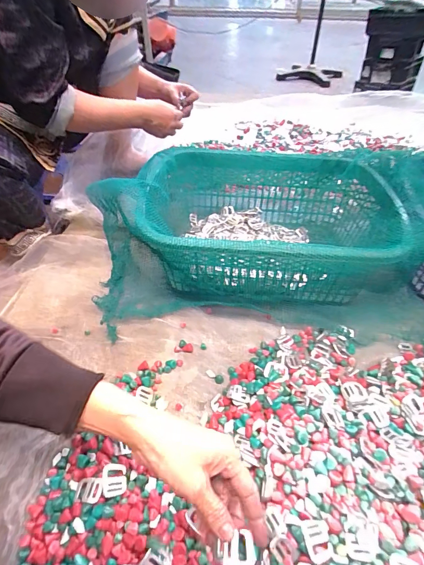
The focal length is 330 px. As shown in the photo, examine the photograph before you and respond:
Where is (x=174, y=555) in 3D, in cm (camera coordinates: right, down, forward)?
(-3.7, 27.0, 32.6)

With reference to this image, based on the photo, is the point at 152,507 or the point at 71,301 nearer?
the point at 152,507

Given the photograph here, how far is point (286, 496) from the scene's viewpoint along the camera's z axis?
1.168 feet

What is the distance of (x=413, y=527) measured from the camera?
1.058 feet

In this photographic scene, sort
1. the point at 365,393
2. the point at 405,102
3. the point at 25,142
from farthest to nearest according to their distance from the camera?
the point at 405,102 > the point at 25,142 > the point at 365,393

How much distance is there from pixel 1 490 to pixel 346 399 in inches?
17.22

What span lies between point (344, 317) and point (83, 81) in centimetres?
76.6

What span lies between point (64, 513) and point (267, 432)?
0.812 feet

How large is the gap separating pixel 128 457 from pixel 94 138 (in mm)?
767

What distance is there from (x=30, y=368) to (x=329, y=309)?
1.645ft

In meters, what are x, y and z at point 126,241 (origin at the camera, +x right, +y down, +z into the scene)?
(-0.159, -0.076, 0.617)

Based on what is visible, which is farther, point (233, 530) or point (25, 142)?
point (25, 142)

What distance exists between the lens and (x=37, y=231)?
682mm

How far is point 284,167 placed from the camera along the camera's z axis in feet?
2.511

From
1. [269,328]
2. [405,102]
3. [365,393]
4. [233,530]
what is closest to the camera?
[233,530]

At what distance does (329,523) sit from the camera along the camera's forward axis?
334mm

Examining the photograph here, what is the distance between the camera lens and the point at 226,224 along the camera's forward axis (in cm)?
75.1

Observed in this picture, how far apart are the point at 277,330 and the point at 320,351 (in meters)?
0.086

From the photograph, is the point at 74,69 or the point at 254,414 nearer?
the point at 254,414

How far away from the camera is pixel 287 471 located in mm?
373

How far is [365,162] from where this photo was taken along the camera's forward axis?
0.732 m

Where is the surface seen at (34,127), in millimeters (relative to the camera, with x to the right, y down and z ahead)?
(-379, -332, 712)

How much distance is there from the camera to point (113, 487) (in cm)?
37.2
